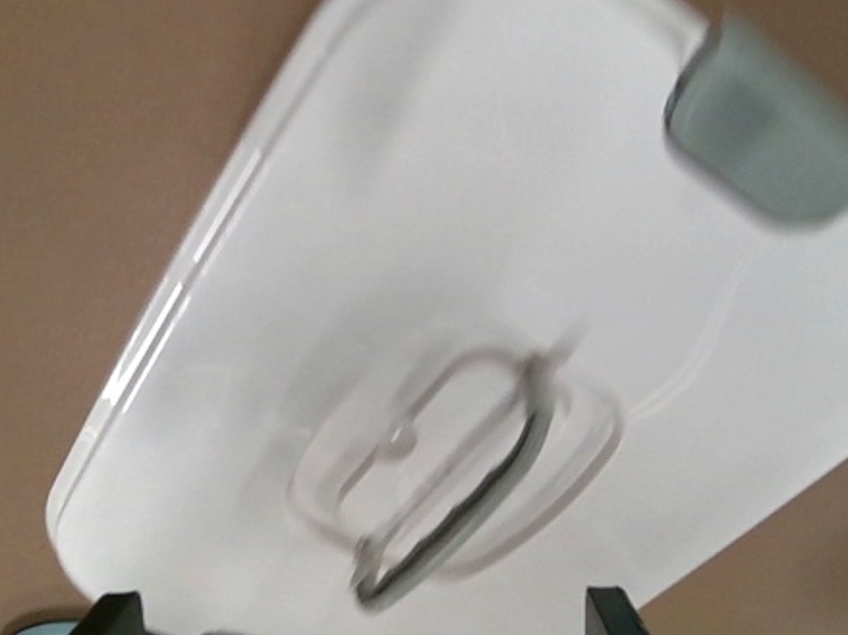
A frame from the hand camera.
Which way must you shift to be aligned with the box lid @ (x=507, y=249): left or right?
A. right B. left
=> A. right
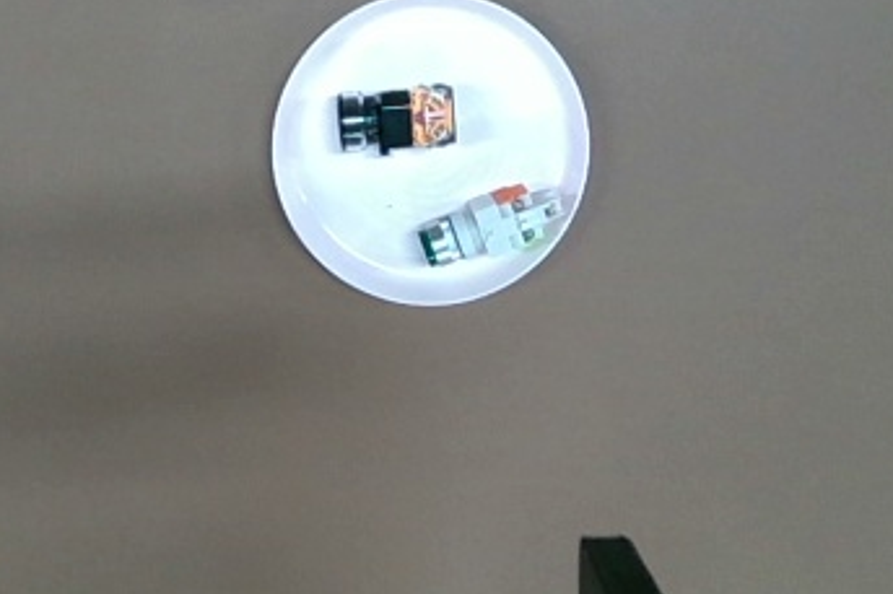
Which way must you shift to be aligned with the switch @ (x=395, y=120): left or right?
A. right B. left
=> A. right
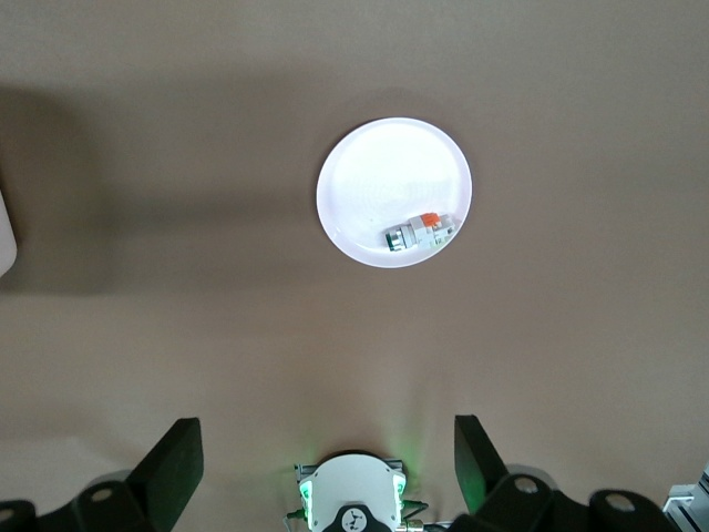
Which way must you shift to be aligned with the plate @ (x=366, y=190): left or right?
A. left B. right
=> B. right
